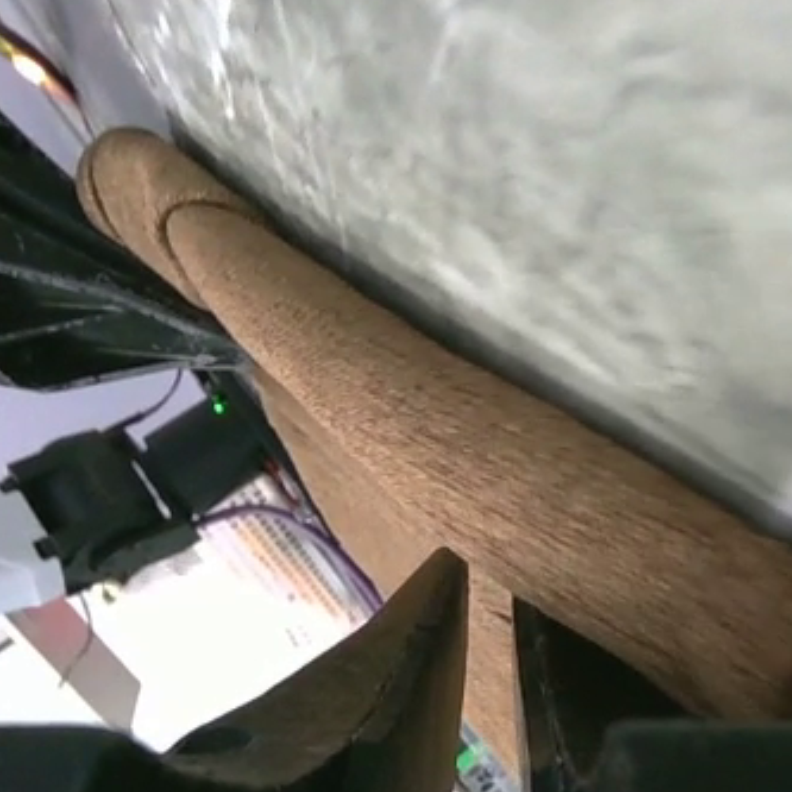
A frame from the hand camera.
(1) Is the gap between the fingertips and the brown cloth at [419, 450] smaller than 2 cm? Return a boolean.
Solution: false
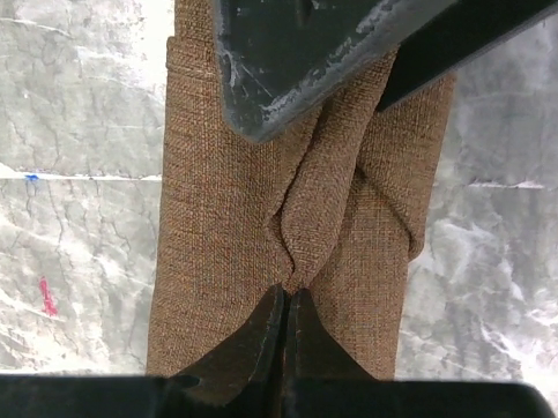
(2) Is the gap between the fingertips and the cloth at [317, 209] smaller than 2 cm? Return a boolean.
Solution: false
